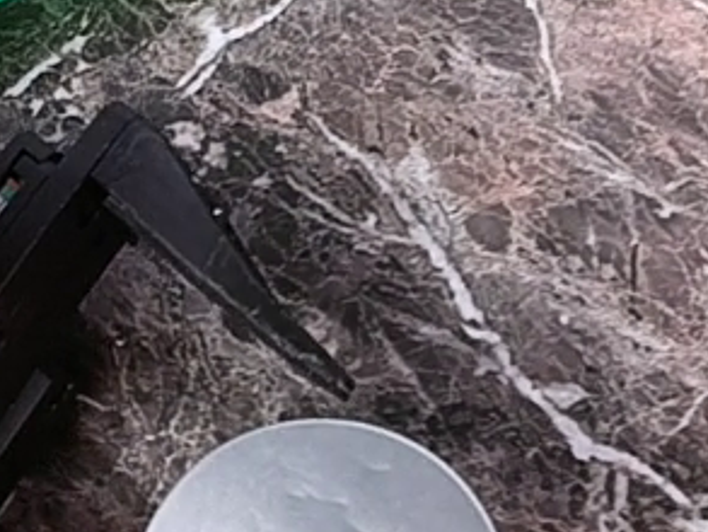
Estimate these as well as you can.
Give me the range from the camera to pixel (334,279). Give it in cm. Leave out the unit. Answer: 26.5
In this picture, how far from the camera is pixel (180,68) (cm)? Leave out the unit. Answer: 29.8
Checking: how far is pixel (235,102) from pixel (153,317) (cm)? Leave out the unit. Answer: 8.3
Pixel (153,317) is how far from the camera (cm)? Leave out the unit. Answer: 26.5
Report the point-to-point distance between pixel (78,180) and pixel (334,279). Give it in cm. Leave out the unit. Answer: 10.0
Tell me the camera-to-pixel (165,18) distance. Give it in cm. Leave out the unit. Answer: 30.7
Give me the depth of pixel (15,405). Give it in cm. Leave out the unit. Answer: 22.2
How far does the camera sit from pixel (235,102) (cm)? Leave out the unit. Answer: 29.1
